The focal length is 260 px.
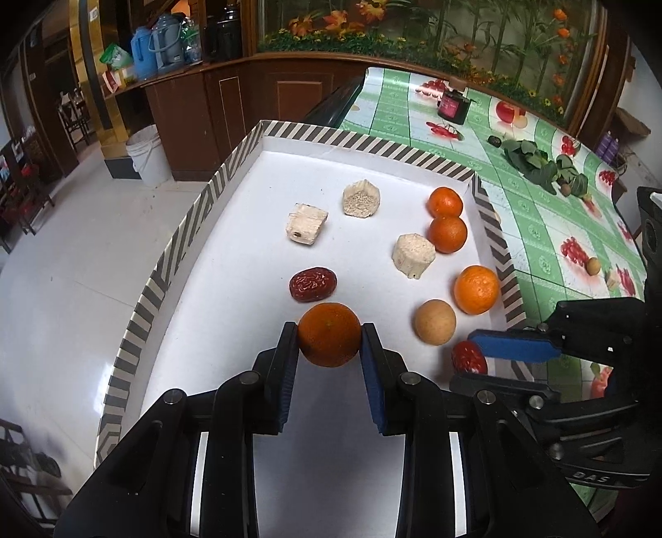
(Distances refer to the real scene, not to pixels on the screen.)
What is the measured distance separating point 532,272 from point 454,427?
216 mm

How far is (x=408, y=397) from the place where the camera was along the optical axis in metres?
0.072

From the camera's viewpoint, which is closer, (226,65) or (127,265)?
(226,65)

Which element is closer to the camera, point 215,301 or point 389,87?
point 215,301

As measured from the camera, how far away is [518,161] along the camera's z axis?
0.308m

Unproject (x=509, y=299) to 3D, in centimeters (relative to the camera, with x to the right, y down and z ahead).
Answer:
(12.6, 2.0, 14.4)

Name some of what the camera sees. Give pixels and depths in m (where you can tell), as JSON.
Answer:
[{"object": "tray", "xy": [174, 257], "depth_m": 0.128}, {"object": "green desk", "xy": [550, 232]}, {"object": "dark jar", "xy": [453, 106], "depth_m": 0.358}]

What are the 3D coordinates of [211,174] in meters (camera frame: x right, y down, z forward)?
(-0.697, -0.576, 1.338)

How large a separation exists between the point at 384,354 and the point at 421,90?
0.578m

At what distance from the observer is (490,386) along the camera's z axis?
0.092 m

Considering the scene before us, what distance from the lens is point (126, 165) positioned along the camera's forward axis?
4.287 feet

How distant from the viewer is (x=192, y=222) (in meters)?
0.142

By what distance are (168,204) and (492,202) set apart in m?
1.553

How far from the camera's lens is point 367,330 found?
113mm

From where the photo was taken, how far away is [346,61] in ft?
2.829

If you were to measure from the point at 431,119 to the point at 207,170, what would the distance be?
4.391 ft

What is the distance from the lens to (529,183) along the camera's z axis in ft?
0.959

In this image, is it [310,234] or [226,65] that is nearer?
[310,234]
